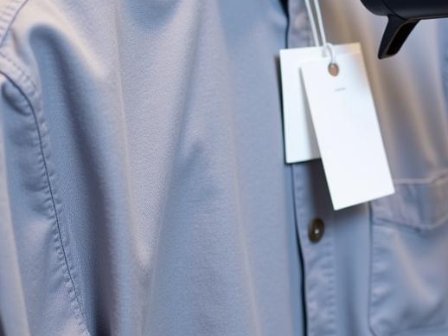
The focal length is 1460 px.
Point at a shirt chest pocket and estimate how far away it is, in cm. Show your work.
Position in the image: (416, 257)
Endpoints: (400, 335), (432, 177)
Span in pixels = √((432 − 400)² + (335 − 177)²) = 161 px
Physical span ≈ 12.0 cm
Depth = focal length × physical span / span in pixels = 1460 × 12.0 / 161 = 108.8 cm
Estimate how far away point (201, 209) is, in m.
0.926
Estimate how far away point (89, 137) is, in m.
0.835
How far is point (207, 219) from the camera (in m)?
0.924
